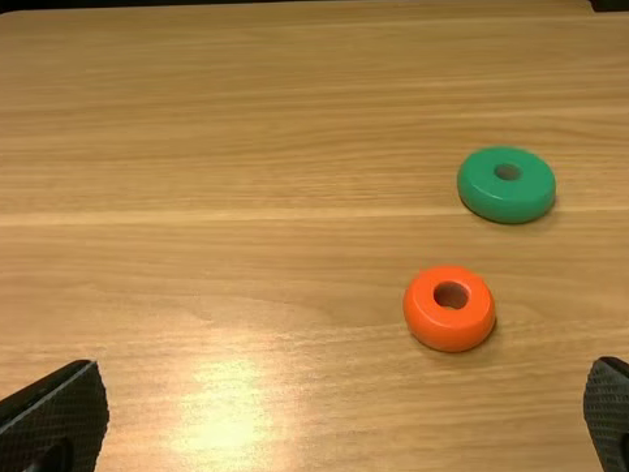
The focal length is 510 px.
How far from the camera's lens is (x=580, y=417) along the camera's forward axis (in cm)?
21.3

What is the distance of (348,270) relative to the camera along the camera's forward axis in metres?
0.279

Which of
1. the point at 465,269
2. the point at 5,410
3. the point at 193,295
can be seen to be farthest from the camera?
the point at 193,295

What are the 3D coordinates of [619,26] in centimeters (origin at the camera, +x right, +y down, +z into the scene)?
(30.3, -20.8, 47.9)

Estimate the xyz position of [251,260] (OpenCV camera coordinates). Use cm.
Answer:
(-3.5, 1.3, 28.9)

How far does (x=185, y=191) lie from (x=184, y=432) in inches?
6.45

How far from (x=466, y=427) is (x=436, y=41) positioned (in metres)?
0.378

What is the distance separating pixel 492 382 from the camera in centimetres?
22.7

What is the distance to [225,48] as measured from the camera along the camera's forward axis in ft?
1.589

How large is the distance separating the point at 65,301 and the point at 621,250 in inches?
12.00

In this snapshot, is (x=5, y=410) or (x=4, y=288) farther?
(x=4, y=288)

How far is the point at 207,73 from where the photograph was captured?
0.451 meters

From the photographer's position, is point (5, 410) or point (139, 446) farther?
point (139, 446)

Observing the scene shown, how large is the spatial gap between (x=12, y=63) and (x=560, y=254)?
506 millimetres

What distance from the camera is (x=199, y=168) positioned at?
35.3 centimetres

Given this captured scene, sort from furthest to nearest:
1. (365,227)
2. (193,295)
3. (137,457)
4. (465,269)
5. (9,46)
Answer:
(9,46)
(365,227)
(193,295)
(465,269)
(137,457)

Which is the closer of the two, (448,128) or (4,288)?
(4,288)

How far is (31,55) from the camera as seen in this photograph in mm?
498

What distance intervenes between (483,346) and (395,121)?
0.198m

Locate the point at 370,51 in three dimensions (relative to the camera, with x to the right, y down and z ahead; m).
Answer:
(0.052, -0.172, 0.467)

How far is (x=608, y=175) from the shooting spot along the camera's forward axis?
12.68 inches

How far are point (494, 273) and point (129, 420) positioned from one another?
192mm

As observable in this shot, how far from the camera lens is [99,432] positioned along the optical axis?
3.20 inches
